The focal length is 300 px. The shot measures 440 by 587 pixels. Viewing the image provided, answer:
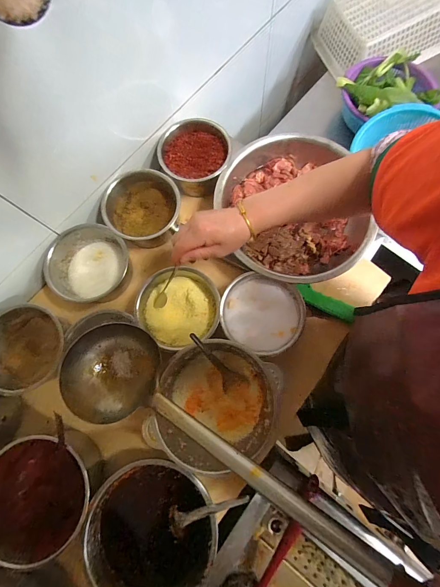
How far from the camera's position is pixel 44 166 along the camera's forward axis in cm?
40.9

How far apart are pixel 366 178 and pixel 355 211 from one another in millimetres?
45

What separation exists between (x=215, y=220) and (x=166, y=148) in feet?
0.938

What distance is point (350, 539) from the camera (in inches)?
12.34

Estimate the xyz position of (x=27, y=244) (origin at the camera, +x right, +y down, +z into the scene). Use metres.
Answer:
(-0.309, -0.082, 0.490)

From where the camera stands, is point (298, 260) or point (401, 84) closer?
point (298, 260)

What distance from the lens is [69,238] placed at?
0.527m

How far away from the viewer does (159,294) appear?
522 millimetres

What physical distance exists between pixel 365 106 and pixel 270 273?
1.362 feet

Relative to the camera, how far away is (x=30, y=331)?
53.7 cm

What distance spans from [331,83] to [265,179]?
1.252 feet

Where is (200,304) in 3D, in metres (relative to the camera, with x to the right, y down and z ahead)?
(-0.033, 0.016, 0.523)

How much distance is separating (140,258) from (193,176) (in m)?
0.187

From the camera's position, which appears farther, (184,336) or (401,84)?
(401,84)

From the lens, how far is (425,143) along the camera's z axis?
276 mm

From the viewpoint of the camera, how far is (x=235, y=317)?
50.9cm

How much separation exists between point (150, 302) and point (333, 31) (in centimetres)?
75.8

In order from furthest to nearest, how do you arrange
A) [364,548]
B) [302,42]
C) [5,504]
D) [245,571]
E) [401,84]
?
[302,42] → [401,84] → [245,571] → [5,504] → [364,548]

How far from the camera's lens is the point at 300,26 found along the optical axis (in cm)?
94.7

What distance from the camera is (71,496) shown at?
0.514 metres

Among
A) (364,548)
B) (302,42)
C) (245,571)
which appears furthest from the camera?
(302,42)

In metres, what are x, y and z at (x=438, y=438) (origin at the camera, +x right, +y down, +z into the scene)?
(0.267, 0.175, 0.380)

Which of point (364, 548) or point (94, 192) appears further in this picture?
point (94, 192)
